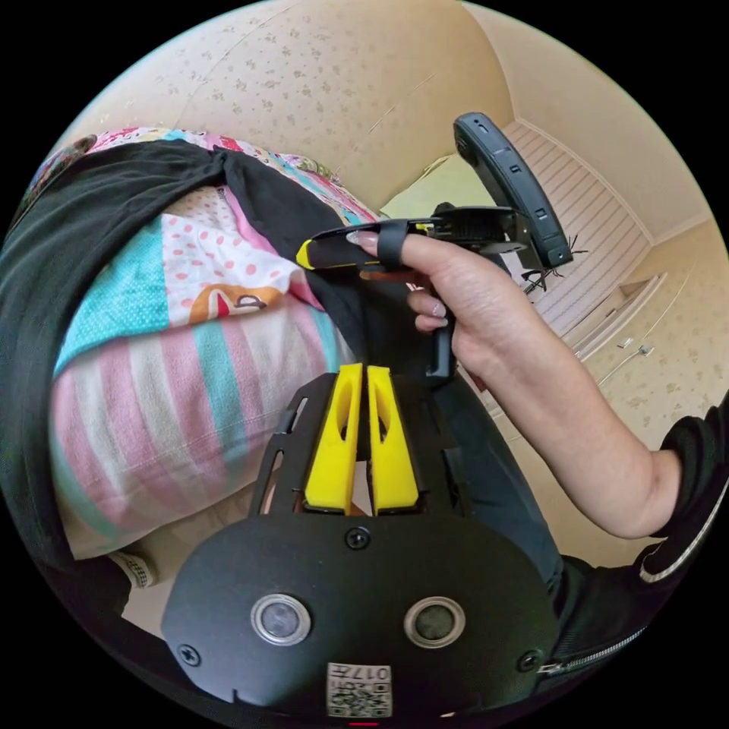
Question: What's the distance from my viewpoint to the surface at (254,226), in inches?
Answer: 9.3 in

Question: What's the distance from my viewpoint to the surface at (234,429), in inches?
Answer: 5.1 in

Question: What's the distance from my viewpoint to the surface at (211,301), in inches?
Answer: 4.6 in

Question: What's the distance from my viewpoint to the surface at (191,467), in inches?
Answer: 4.1 in

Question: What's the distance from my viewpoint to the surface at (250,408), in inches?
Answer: 5.4 in

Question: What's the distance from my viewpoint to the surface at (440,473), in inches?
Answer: 2.7 in

